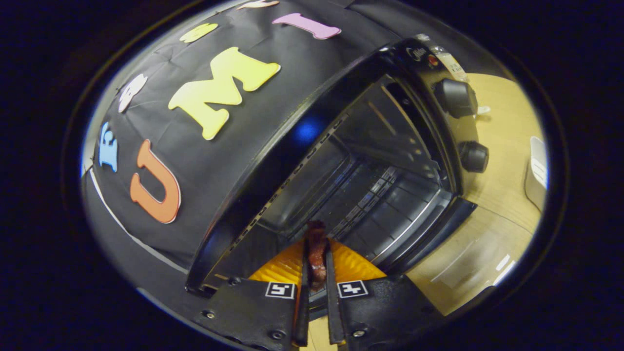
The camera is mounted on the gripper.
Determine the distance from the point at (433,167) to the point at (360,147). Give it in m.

0.137

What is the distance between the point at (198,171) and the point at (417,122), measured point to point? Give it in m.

0.530

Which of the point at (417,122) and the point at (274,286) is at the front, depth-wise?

point at (274,286)

